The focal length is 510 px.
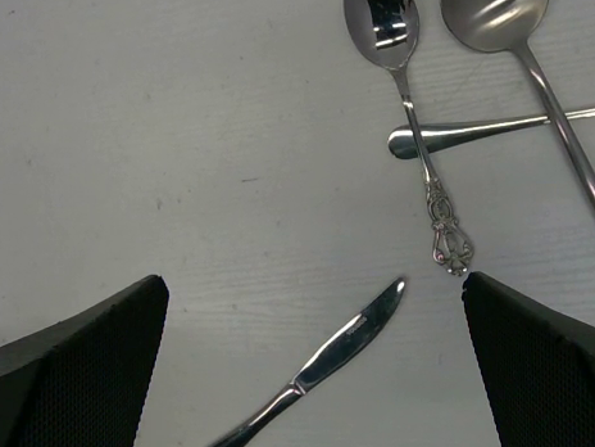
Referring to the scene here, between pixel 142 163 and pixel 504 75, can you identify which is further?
pixel 142 163

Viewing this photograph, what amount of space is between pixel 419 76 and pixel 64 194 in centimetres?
23.7

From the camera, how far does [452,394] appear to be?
275 millimetres

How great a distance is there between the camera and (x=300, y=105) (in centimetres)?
27.6

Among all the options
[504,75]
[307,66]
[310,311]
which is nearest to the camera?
[504,75]

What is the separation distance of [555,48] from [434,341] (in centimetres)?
16.1

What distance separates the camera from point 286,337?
0.301 m

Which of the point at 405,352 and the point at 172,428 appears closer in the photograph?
the point at 405,352

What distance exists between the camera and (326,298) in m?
0.289

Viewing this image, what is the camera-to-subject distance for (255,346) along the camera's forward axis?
12.15 inches

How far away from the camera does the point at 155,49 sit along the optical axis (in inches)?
11.75

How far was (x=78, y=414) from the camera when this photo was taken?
0.097 m

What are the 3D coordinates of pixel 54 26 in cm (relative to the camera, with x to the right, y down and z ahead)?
(-15.2, -12.4, 31.8)

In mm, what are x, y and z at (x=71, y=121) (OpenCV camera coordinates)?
(-144, -65, 326)

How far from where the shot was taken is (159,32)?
0.296m

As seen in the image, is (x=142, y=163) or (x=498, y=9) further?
(x=142, y=163)

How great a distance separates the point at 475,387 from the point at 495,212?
3.77 inches

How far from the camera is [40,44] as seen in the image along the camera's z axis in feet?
1.063

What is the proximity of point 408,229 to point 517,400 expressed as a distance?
163 millimetres

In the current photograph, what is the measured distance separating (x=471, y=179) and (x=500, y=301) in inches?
5.76

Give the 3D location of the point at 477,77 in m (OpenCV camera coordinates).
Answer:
(0.090, -0.072, 0.245)

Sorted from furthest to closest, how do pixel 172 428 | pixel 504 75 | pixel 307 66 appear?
1. pixel 172 428
2. pixel 307 66
3. pixel 504 75

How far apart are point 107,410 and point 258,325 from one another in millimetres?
198
